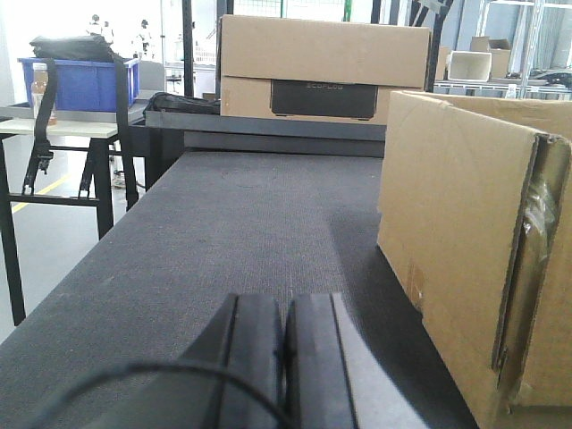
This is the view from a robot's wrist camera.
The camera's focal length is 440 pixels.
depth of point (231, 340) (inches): 3
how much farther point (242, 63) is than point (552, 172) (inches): 30
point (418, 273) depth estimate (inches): 16
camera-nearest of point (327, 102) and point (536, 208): point (536, 208)
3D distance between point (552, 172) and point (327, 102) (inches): 32
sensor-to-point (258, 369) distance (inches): 3
